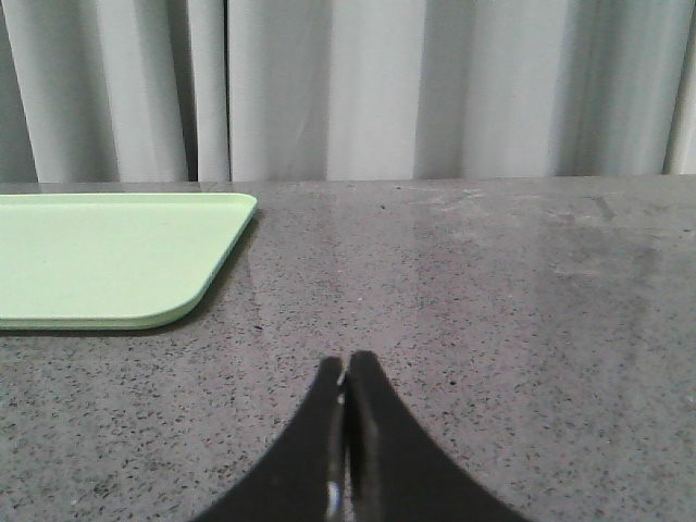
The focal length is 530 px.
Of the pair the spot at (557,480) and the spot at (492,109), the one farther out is the spot at (492,109).
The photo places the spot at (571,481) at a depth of 22 centimeters.
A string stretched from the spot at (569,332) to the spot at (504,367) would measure 6 centimeters.
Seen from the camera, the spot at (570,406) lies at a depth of 26 centimeters.
